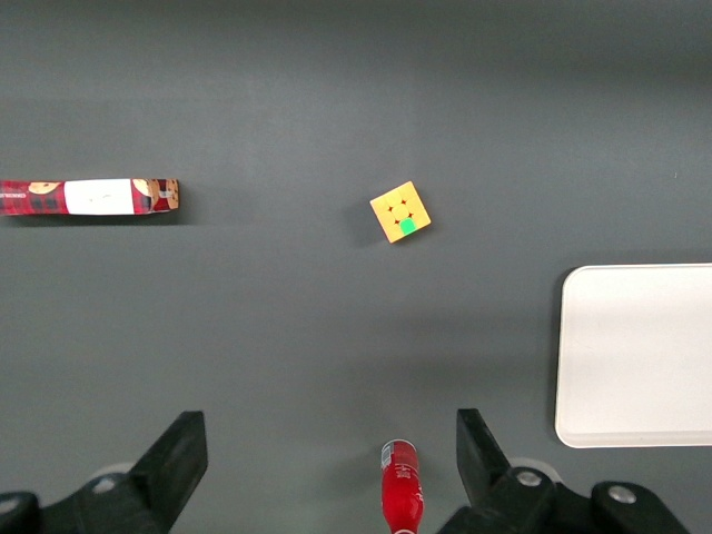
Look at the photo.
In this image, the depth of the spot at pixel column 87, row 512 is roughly 9.5 centimeters.
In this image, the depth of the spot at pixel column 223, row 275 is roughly 58.9 centimeters.
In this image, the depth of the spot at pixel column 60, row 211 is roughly 49.3 centimeters.
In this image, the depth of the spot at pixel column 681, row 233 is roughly 57.8 centimeters.
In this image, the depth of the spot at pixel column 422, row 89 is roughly 54.8 centimeters.
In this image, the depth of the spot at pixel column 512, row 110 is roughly 55.2 centimeters.
